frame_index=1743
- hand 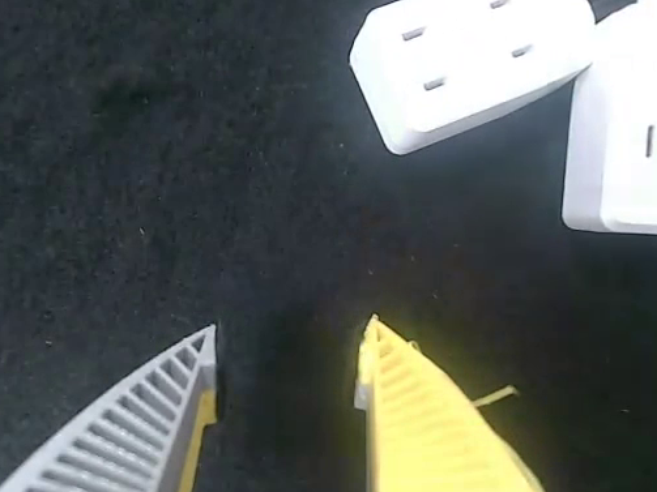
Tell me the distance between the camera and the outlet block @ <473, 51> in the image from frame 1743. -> 0.131 m.
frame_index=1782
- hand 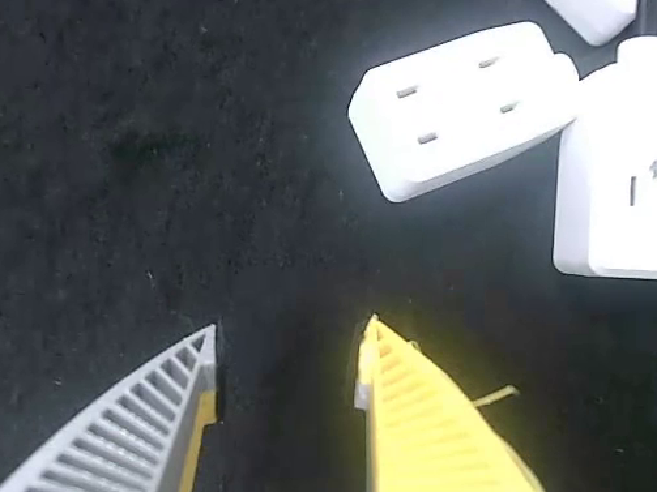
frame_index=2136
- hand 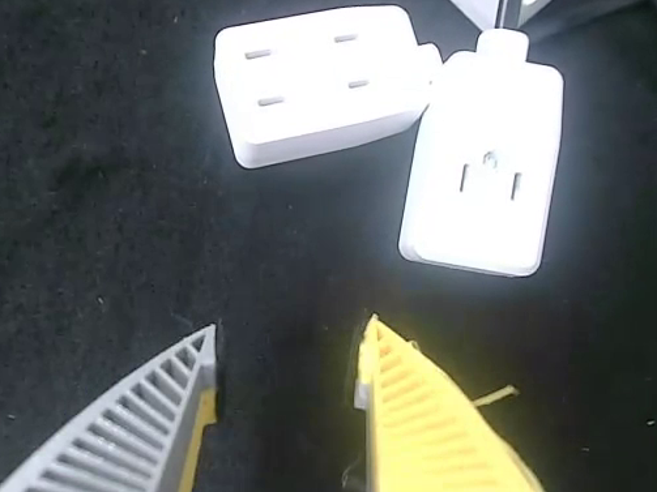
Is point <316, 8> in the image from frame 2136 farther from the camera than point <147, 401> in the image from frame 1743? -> Yes.
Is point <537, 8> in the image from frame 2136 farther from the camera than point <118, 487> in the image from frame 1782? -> Yes.
